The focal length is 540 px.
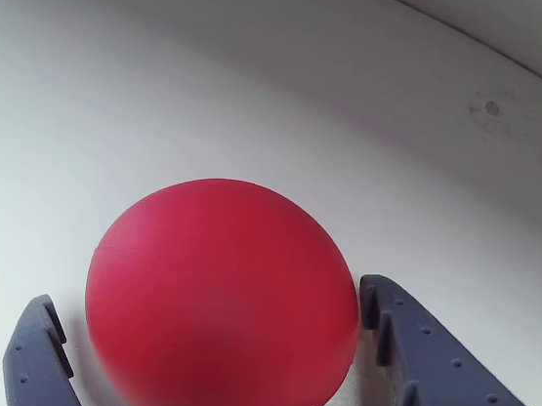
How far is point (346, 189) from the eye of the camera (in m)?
0.157

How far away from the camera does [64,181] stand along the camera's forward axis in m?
0.164

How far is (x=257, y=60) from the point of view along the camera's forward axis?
17.9cm

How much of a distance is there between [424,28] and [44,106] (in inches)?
5.65

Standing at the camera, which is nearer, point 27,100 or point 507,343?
point 507,343

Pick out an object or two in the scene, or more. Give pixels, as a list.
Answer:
- ball (220, 301)

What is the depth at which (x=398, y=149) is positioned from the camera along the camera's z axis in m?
0.161

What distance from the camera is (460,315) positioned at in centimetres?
13.9

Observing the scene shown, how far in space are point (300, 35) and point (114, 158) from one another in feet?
0.254

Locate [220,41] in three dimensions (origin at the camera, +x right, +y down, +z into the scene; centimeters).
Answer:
(-1.9, -5.7, 18.4)

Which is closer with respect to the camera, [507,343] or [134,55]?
[507,343]

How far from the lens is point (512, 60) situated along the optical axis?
175 millimetres

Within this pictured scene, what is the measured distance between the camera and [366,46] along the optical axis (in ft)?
0.588

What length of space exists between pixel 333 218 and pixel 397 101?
47mm

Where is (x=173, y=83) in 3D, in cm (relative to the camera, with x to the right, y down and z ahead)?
(-3.4, -4.0, 17.6)

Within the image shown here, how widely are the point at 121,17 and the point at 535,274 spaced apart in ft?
0.581

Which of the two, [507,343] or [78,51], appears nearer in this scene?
[507,343]

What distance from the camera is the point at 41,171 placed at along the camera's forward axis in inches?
6.55
